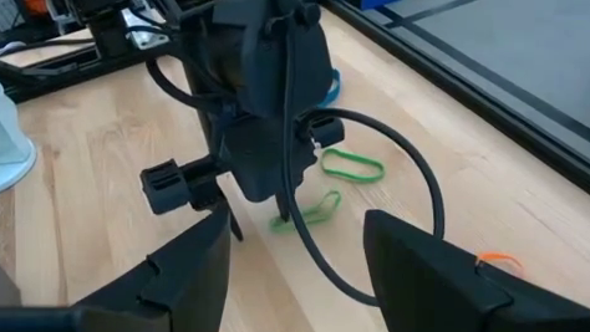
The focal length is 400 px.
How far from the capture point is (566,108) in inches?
69.86

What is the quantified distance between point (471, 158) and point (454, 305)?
0.42 meters

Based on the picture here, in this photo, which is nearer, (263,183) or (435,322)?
(435,322)

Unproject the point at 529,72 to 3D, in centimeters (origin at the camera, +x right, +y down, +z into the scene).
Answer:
(107.9, -43.4, 196.1)

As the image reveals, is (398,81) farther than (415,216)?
Yes

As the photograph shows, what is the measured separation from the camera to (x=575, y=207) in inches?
15.88

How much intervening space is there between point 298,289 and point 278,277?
20 millimetres

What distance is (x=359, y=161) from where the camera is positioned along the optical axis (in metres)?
0.46

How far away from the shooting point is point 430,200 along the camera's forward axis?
1.364 ft

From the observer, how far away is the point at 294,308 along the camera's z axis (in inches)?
13.60

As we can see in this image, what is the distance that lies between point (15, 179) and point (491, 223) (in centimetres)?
52.3

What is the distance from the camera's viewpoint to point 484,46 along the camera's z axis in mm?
2124

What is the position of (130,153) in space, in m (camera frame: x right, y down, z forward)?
(-0.205, -0.015, 0.484)

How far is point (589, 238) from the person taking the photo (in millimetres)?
380

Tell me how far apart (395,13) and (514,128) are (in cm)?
215.2

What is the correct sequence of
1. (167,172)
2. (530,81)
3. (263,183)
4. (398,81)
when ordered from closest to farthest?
(263,183) < (167,172) < (398,81) < (530,81)

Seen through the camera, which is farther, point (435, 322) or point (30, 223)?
point (30, 223)

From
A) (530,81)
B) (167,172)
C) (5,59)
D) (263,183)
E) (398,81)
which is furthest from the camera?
(530,81)

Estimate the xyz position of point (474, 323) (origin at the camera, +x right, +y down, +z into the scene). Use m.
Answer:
(0.027, 0.024, 0.064)

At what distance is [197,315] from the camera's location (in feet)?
0.24

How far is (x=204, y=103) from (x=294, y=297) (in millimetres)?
181

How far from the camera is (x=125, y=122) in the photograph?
52.5cm

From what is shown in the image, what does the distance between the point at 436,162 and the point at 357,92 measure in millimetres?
147
